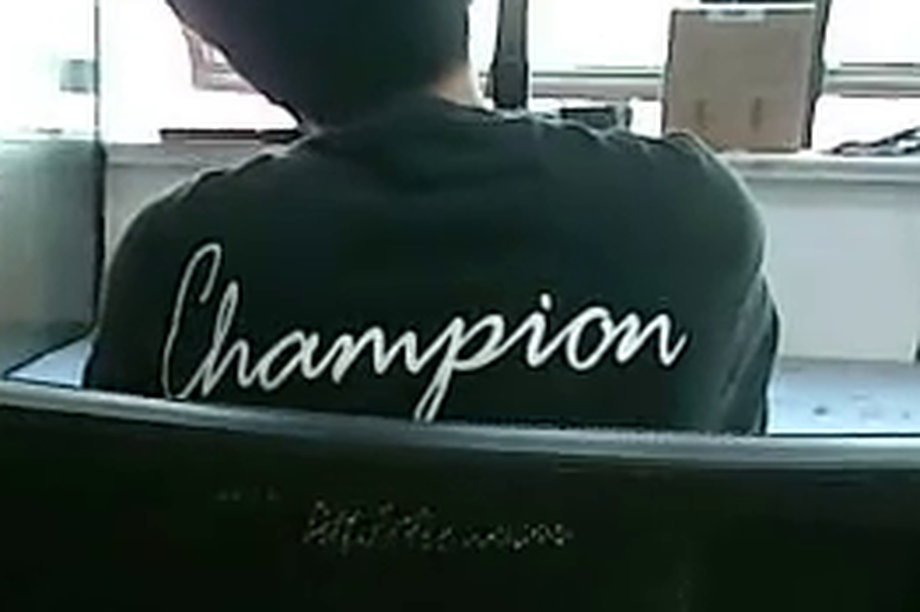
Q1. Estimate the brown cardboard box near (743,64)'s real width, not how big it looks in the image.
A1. The brown cardboard box near (743,64) measures 174 mm across.

